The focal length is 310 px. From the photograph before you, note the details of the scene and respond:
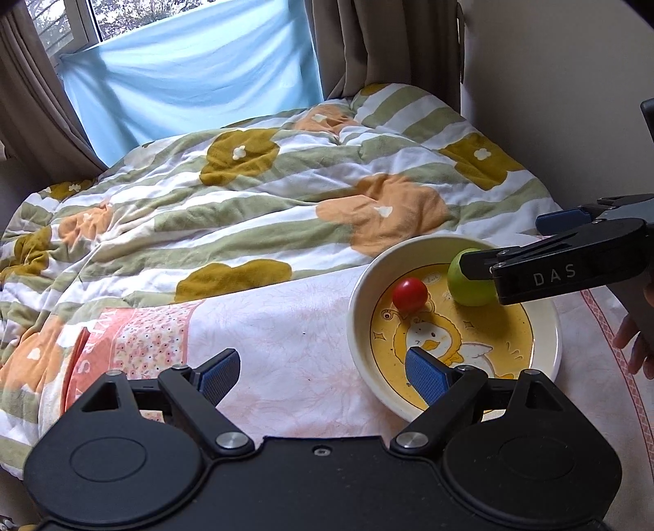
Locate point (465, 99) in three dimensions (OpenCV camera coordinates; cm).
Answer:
(62.5, -80.5, 104.5)

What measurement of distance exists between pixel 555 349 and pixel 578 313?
0.317 ft

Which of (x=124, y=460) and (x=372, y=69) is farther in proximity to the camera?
(x=372, y=69)

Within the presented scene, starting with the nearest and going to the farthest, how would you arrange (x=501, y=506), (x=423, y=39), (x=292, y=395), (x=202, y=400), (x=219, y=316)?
(x=501, y=506), (x=202, y=400), (x=292, y=395), (x=219, y=316), (x=423, y=39)

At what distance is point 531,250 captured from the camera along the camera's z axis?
12.2 cm

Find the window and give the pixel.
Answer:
[72,24]

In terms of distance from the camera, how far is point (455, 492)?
0.144 ft

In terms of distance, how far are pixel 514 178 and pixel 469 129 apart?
0.276 m

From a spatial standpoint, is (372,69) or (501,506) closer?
(501,506)

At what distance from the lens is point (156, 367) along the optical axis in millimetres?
281

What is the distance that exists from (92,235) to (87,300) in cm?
23.2

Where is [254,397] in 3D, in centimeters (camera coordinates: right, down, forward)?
(-6.0, 10.1, 25.3)

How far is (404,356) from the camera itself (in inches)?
9.93

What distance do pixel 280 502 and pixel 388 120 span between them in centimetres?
104.0

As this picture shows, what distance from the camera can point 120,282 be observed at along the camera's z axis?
2.123 ft

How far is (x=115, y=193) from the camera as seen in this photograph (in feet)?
2.793

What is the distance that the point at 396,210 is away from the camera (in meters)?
0.618

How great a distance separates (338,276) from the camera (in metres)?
0.340
